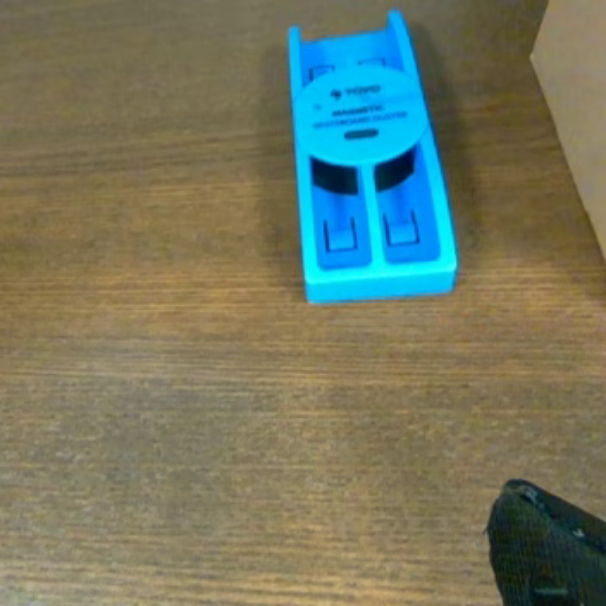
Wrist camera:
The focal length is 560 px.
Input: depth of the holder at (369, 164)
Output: 208 mm
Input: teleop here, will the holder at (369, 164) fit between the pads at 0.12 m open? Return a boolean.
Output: true
